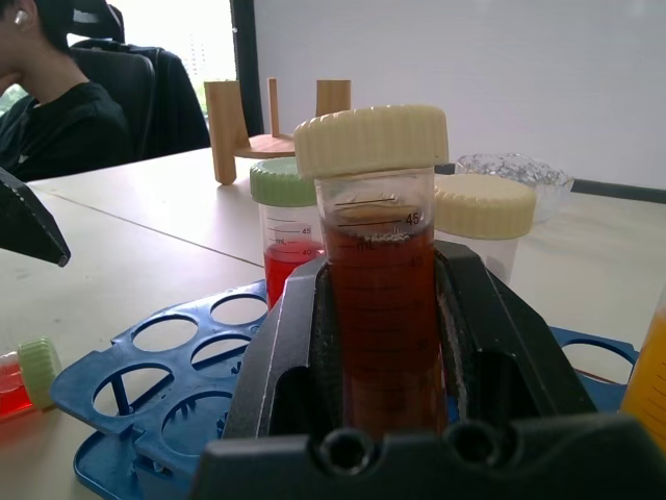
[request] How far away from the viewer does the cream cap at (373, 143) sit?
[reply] 0.076 meters
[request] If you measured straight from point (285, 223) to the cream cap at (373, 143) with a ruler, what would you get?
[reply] 0.087 meters
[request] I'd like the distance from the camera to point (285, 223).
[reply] 0.158 meters
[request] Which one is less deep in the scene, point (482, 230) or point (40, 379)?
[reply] Point (482, 230)
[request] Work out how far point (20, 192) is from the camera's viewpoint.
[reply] 0.157 meters
